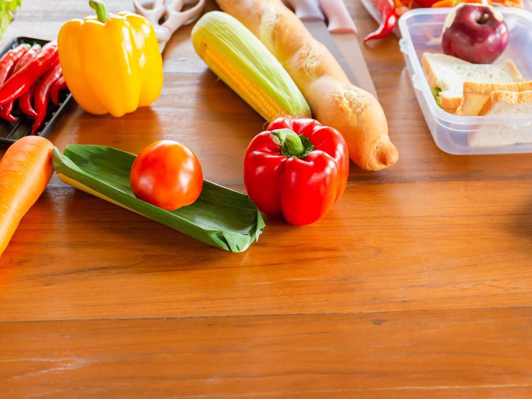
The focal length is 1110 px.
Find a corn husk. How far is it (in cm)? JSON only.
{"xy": [192, 220], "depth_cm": 95.5}
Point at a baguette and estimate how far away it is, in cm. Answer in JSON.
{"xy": [284, 40], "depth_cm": 115.4}
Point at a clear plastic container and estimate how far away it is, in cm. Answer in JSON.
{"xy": [490, 127], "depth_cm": 104.6}
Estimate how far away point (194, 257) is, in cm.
93.7
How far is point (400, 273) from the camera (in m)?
0.93
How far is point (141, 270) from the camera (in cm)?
92.3
